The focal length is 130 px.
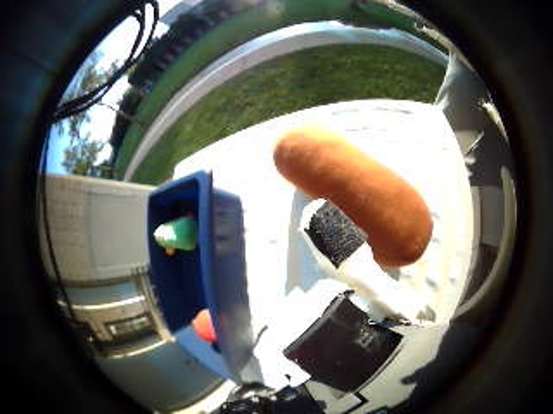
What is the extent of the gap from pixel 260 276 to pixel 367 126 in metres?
0.304

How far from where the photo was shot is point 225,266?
0.166 meters

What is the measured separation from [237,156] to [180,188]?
12.8 centimetres

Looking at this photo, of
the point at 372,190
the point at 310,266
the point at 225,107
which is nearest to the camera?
the point at 372,190

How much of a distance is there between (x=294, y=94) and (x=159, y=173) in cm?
286.5

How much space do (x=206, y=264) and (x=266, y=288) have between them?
0.400 ft

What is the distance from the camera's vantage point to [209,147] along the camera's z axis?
11.71 inches

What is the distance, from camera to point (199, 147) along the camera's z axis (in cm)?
153.9

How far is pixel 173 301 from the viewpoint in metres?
0.230

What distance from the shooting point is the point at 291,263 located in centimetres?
18.9

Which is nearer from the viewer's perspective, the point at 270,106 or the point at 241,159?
the point at 241,159

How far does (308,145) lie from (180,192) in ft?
0.717

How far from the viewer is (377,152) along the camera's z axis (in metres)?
0.154

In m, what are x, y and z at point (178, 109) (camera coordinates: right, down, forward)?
(-2.332, -2.257, 2.207)

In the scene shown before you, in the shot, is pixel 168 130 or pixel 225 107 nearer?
pixel 225 107

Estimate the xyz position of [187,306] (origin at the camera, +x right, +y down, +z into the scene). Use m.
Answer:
(-0.250, 0.291, 0.259)

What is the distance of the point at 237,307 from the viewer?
17.2 cm

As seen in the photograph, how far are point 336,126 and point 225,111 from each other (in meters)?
1.827

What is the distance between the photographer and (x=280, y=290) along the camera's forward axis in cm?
19.0

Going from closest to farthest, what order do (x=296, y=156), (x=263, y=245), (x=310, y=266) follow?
(x=296, y=156), (x=310, y=266), (x=263, y=245)

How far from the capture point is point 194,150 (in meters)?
1.586

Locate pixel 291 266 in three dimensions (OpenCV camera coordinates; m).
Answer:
(0.023, 0.097, 0.188)

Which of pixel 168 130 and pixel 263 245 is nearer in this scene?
pixel 263 245
